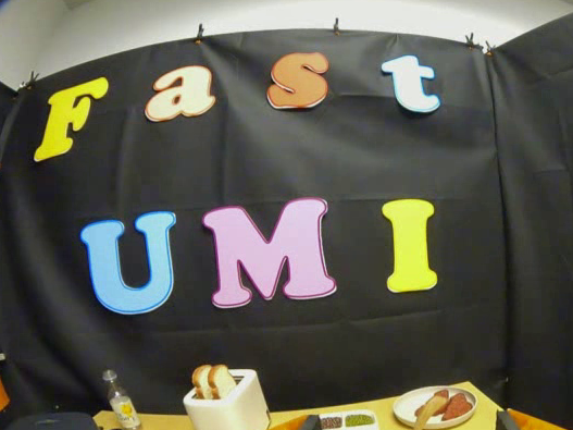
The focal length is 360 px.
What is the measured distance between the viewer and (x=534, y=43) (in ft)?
3.254

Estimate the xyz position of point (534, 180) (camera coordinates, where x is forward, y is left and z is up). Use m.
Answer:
(0.966, -0.821, 0.166)

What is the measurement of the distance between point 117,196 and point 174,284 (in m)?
0.366

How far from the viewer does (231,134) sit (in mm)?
1070

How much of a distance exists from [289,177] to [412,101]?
54.7 centimetres

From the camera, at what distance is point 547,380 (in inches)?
30.02

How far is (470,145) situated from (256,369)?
1.105m

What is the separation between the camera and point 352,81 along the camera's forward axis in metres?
1.139

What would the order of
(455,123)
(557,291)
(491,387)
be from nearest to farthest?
1. (557,291)
2. (491,387)
3. (455,123)

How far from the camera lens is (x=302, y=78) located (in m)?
1.136

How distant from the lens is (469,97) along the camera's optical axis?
3.803ft

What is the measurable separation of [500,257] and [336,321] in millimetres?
615

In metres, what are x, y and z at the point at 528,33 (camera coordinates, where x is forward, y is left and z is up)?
(1.016, -0.886, 0.932)

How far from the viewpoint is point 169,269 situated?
3.205 feet

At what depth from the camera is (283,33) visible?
1.181m

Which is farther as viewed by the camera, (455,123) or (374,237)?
(455,123)

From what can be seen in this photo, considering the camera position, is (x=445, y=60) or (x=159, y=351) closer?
(x=159, y=351)

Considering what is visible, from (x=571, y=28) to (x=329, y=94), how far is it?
95.7cm

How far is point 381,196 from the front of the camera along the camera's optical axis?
1040 millimetres

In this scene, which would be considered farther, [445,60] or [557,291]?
[445,60]

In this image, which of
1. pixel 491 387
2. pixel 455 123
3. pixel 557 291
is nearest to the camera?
pixel 557 291

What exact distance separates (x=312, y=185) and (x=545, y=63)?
1.020m

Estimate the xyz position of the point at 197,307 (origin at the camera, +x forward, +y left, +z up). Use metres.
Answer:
(0.953, 0.269, -0.282)
